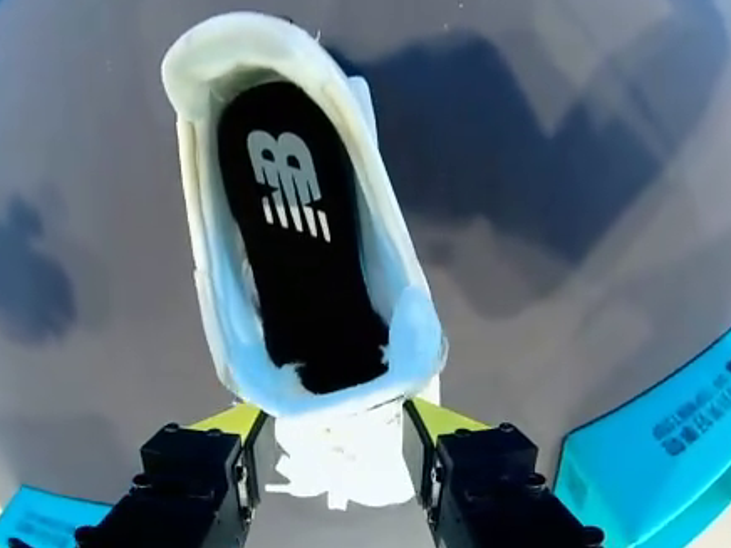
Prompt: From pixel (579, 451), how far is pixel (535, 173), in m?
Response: Approx. 0.252 metres.

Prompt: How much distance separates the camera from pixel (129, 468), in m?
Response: Approx. 0.261 metres.

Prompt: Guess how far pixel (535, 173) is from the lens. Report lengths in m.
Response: Approx. 0.207 metres.

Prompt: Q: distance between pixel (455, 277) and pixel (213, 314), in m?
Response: Approx. 0.153 metres.

